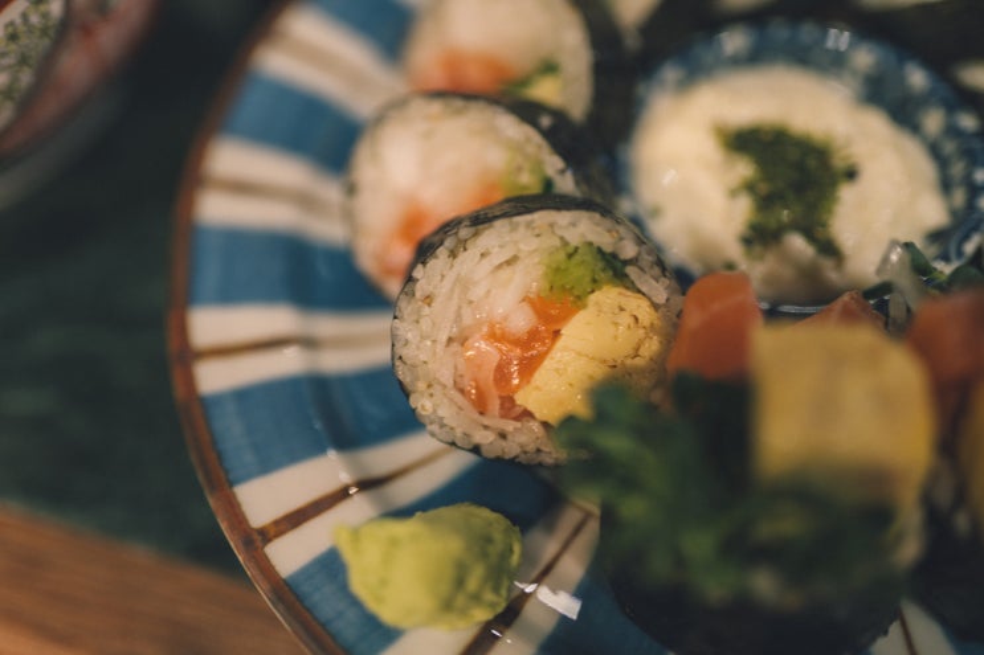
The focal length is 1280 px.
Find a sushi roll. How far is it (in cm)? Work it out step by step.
Position in the image: (530, 322)
Opposite edges: (405, 391), (654, 250)
Size in the image = √((654 - 405)² + (391 - 250)²) = 286 px
Physical size ≈ 4.7 cm
Depth = focal length · physical size / size in the image = 1280 · 4.7 / 286 = 21.0 cm
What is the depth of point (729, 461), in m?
0.17
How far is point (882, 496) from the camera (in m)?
0.16
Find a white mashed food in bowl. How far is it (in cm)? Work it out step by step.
Position in the image: (725, 207)
Opposite edges: (629, 154), (947, 209)
Size in the image = √((947 - 629)² + (209 - 154)²) = 323 px
Physical size ≈ 6.3 cm
Depth = focal length · physical size / size in the image = 1280 · 6.3 / 323 = 25.0 cm
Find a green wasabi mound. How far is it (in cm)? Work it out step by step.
Position in the image: (433, 565)
Opposite edges: (348, 569), (518, 561)
Size in the image = √((518 - 348)² + (569 - 561)²) = 170 px
Physical size ≈ 2.5 cm
Depth = focal length · physical size / size in the image = 1280 · 2.5 / 170 = 18.8 cm
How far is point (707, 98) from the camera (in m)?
0.26
